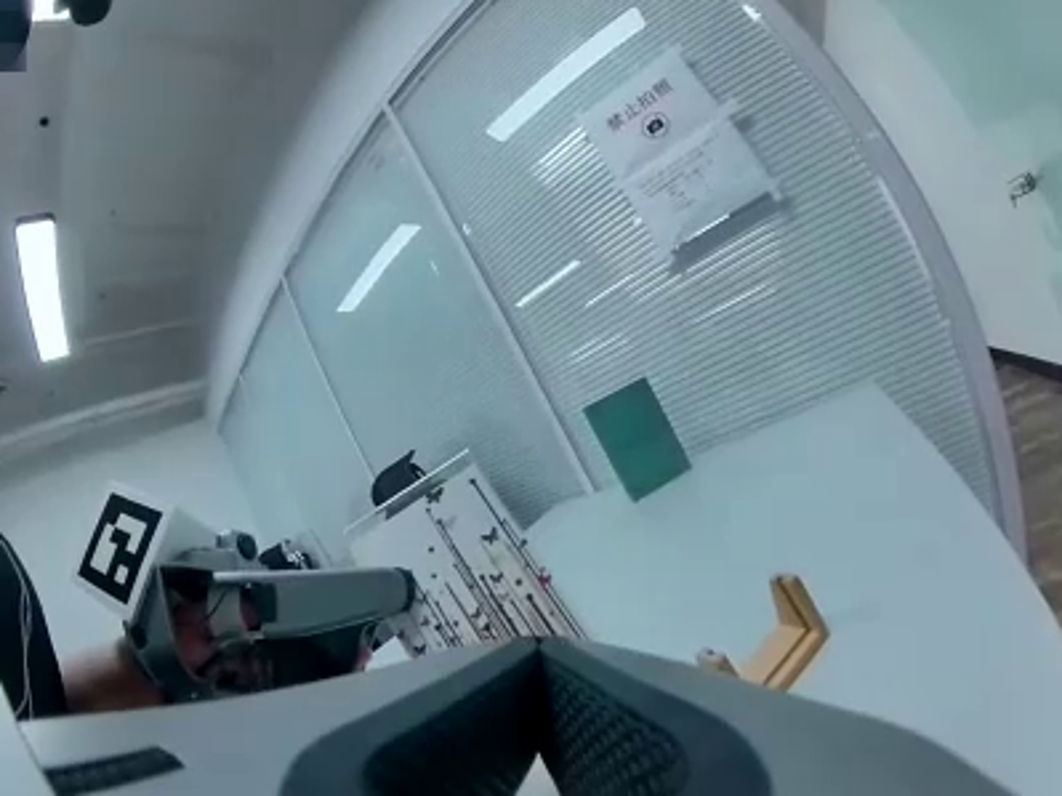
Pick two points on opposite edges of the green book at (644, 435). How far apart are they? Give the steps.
Physical span ≈ 17.0 cm
Opposite edges: (608, 455), (669, 423)
Apparent span = √((669 - 608)² + (455 - 423)²) = 69 px
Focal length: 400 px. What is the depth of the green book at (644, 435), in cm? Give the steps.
Depth = focal length × physical span / apparent span = 400 × 17.0 / 69 = 98.6 cm
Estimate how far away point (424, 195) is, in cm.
128.4
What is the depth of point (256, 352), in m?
2.275
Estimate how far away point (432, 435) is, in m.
1.616
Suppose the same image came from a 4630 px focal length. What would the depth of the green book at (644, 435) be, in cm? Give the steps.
Depth = focal length × physical span / apparent span = 4630 × 17.0 / 69 = 1140.7 cm
